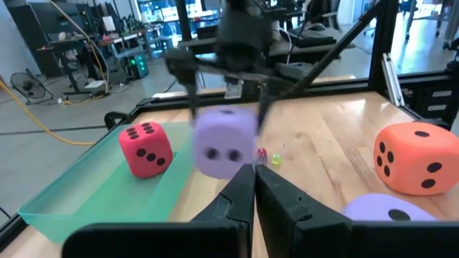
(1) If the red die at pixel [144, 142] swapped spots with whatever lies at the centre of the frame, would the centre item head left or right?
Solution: left
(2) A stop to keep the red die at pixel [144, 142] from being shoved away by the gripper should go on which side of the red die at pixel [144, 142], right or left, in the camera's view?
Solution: left
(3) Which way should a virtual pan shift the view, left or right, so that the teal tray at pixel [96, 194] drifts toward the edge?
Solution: right
